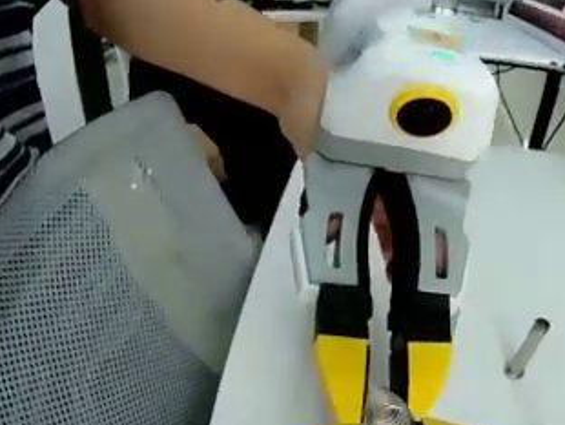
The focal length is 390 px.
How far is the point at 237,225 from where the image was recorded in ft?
1.163

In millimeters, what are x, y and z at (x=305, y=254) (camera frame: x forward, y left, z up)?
(165, -10, -18)

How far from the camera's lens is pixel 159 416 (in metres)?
0.229

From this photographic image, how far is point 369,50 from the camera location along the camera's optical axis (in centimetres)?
13.9

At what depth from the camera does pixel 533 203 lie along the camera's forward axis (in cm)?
40.0

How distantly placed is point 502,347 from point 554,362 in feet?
0.155

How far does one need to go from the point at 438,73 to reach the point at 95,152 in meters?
0.213

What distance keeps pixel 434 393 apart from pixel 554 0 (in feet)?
2.399

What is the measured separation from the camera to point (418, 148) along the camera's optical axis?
0.157 m

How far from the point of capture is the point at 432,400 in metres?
0.135

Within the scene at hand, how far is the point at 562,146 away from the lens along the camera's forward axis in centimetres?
226.6

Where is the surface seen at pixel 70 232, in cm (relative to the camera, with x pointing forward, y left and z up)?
(21.8, 13.6, -0.8)

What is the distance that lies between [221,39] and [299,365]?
0.757 ft

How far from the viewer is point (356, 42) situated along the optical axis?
0.153m

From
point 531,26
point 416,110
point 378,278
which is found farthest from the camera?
point 531,26

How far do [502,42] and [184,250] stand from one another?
1.896 feet

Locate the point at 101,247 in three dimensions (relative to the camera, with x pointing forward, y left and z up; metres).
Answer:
(0.234, 0.121, -0.019)

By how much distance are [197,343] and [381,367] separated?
0.462ft

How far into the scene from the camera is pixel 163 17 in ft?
0.782

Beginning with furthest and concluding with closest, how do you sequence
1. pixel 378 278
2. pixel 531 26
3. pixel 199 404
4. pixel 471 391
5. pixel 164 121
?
1. pixel 531 26
2. pixel 378 278
3. pixel 164 121
4. pixel 199 404
5. pixel 471 391

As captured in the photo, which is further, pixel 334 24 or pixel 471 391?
pixel 471 391

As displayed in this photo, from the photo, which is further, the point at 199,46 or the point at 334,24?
the point at 199,46

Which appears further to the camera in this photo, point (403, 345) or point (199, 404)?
point (199, 404)
